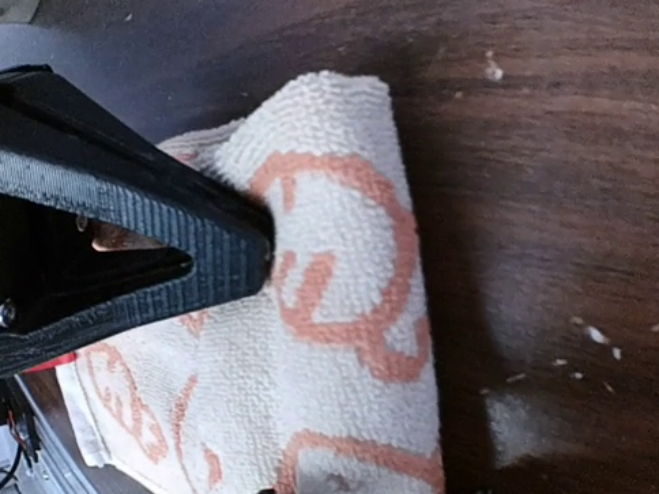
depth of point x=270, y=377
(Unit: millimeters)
Roughly 97 mm.
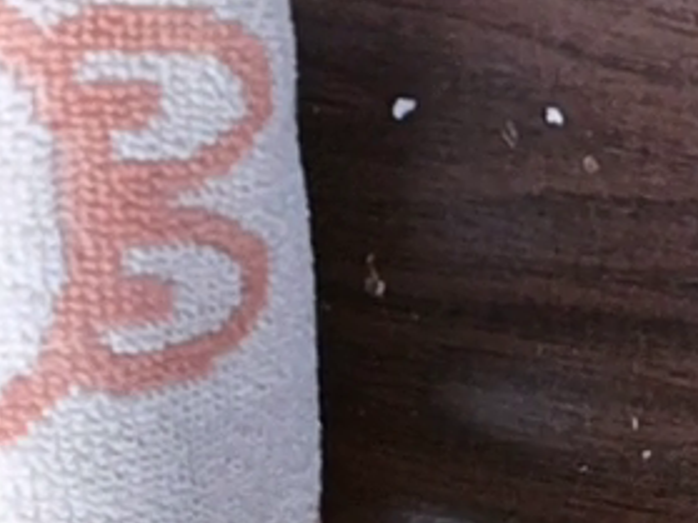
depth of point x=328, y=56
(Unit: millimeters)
Roughly 122 mm.
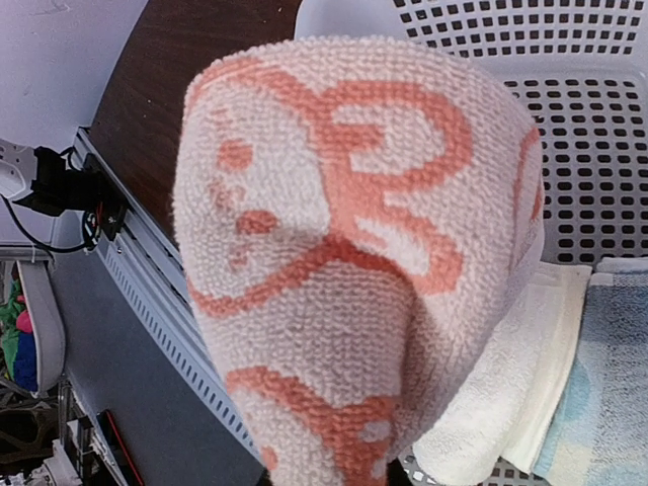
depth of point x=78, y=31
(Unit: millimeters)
Roughly 437 mm.
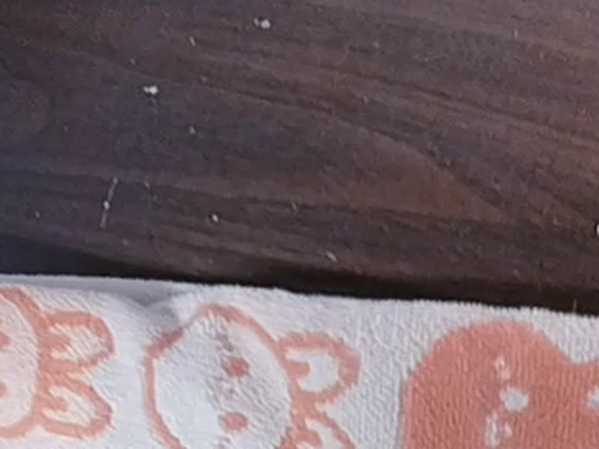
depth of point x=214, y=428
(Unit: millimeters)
Roughly 167 mm.
